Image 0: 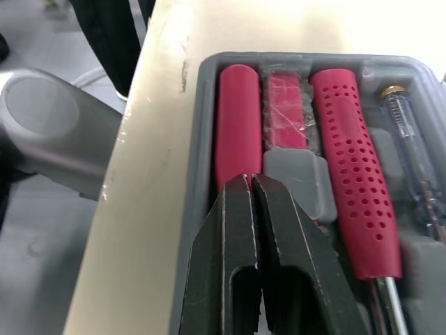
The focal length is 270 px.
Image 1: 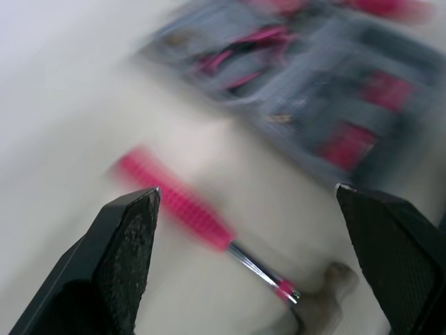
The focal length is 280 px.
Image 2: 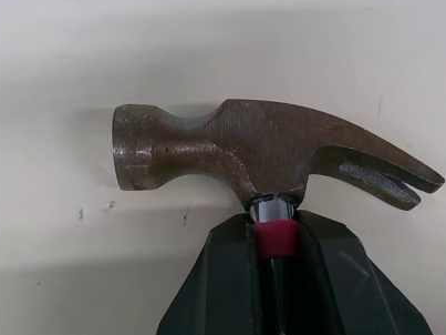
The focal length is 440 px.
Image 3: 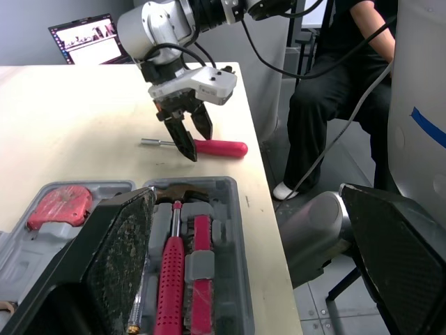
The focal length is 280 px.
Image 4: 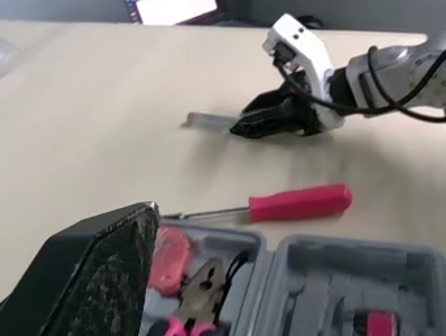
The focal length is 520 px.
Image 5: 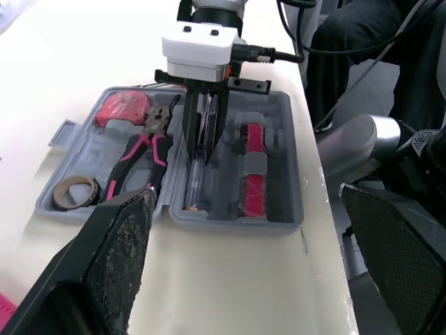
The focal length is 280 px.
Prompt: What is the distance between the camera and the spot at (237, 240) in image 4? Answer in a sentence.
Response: Looking through the camera, the spot at (237, 240) in image 4 is about 38.0 centimetres away.

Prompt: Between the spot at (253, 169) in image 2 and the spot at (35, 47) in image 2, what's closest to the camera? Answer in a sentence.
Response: Comparing the spot at (253, 169) in image 2 with the spot at (35, 47) in image 2, the nearer to the camera is the spot at (253, 169) in image 2.

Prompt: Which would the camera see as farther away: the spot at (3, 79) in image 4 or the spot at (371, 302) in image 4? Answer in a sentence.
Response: Of the spot at (3, 79) in image 4 and the spot at (371, 302) in image 4, the one farther from the camera is the spot at (3, 79) in image 4.

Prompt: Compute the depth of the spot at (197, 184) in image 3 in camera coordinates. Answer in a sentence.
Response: The camera is separated from the spot at (197, 184) in image 3 by 34.3 centimetres.

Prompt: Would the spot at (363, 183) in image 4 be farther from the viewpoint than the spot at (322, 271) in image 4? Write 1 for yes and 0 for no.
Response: 1

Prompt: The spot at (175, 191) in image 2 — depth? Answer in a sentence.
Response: The spot at (175, 191) in image 2 has a depth from the camera of 11.2 centimetres.

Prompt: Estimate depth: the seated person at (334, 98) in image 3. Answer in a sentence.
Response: The camera is separated from the seated person at (334, 98) in image 3 by 99.0 centimetres.

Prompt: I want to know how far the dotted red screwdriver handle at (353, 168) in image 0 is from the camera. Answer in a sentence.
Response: Along the camera's viewing axis, the dotted red screwdriver handle at (353, 168) in image 0 is 10.8 centimetres out.

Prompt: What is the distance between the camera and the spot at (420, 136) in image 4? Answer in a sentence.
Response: Seen from the camera, the spot at (420, 136) in image 4 lies at a depth of 50.7 centimetres.

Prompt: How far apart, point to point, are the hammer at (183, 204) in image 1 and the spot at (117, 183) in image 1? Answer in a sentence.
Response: The vector from the hammer at (183, 204) in image 1 to the spot at (117, 183) in image 1 has a length of 5.1 centimetres.

